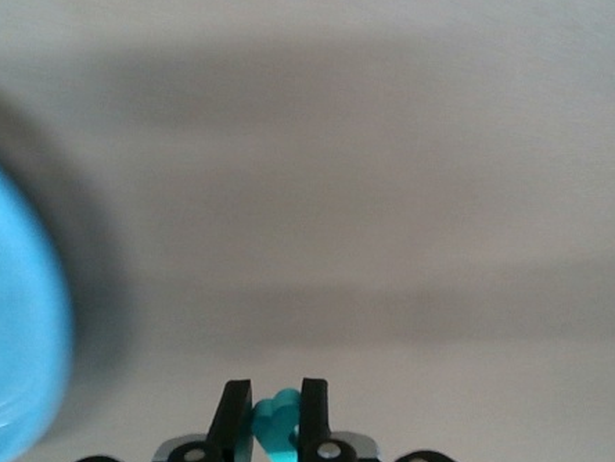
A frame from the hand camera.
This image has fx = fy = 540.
What's the distance between pixel 594,108 and the teal r-shaped letter @ 276,433, in cm? 14.7 cm
If I'm looking through this camera, how far away is the teal r-shaped letter @ 276,433, in cm? 14.9 cm
I need the actual distance from pixel 340,353 to pixel 553,450, not the on-screen one. Use cm. 10.3 cm
